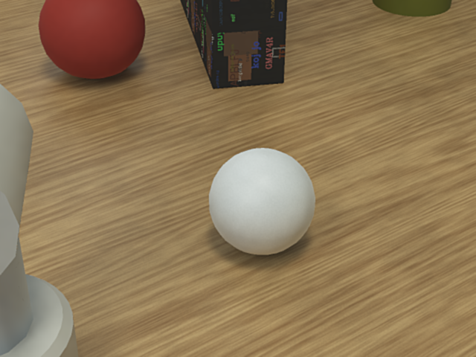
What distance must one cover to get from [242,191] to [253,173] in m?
0.011

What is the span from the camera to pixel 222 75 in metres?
0.602

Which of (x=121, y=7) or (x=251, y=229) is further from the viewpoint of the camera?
(x=121, y=7)

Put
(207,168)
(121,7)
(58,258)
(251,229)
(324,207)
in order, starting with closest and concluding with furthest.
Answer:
(251,229) → (58,258) → (324,207) → (207,168) → (121,7)

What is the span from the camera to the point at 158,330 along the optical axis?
1.293 feet

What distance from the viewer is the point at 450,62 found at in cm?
65.0

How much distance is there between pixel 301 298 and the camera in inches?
16.30

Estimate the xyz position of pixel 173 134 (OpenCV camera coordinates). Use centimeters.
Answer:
(-4.3, -2.9, 55.1)

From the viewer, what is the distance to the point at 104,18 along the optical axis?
575mm

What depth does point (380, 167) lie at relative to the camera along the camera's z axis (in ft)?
1.700

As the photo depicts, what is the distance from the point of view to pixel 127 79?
2.033 ft

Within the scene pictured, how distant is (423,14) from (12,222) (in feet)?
1.751

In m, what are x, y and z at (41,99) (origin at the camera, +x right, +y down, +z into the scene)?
(-0.143, -0.058, 0.593)

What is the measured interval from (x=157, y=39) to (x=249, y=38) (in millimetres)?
121

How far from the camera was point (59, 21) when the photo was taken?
0.576 metres

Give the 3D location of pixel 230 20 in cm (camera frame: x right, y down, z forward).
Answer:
(-0.5, -11.2, 58.0)

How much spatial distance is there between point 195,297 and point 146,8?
1.300 ft

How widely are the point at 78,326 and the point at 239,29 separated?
271mm

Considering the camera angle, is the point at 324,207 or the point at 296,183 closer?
the point at 296,183

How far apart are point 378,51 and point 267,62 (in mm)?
114

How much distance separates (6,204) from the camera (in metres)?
0.277

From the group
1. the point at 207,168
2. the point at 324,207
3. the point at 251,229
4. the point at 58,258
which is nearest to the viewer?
the point at 251,229
